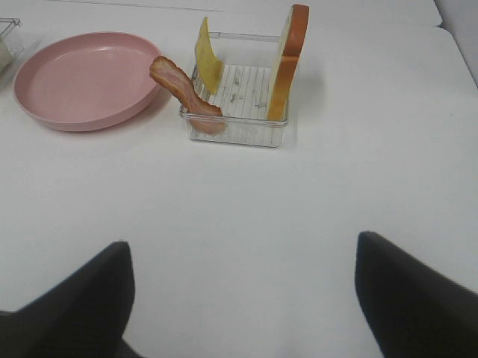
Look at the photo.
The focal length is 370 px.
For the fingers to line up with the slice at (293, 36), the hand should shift 69 mm right.
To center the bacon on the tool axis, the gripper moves 80 mm left and 17 mm up.
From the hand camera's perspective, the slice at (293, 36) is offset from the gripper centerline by 57 mm up.
